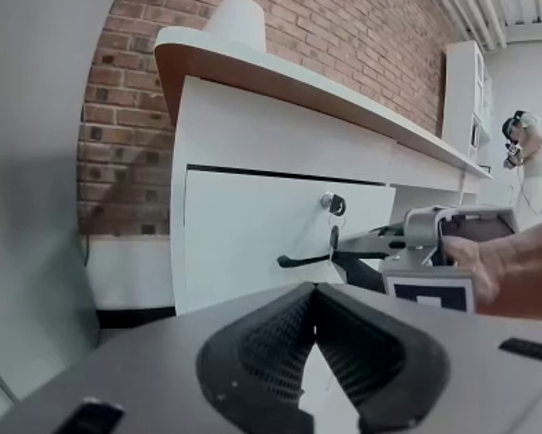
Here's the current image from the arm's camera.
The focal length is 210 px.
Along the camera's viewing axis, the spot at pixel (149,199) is 26in out.
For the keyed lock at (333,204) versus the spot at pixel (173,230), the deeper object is the keyed lock at (333,204).
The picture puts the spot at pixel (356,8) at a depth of 27in.
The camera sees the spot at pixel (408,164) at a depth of 13in.
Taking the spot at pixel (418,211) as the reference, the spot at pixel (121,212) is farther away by 19in.
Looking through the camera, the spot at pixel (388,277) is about 5in away.
